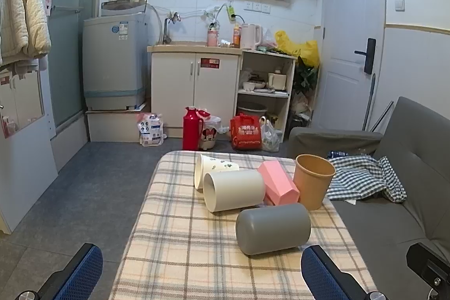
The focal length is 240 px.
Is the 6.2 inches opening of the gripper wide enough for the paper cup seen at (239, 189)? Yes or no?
yes
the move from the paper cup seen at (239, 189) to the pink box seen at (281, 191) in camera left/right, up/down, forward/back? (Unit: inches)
3.3 right, 0.2 down and 0.7 forward
